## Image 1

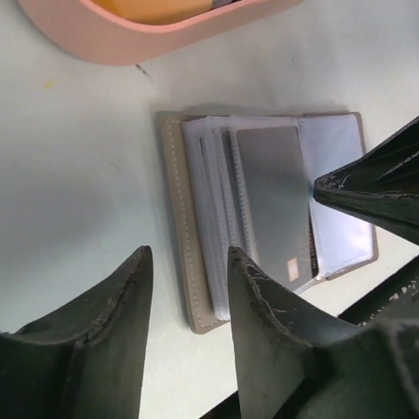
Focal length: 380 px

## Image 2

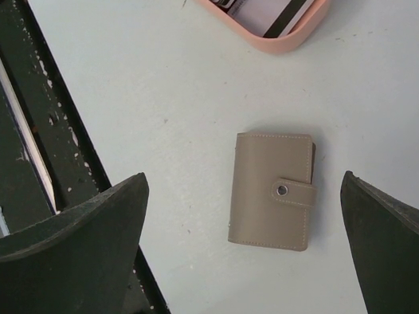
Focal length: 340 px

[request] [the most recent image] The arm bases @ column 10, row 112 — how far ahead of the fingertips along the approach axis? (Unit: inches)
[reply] 8.0 in.
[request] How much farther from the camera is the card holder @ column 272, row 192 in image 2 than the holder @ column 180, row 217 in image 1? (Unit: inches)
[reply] 5.2 in.
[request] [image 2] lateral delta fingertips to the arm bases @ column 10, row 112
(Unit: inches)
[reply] Left: 11.0 in.
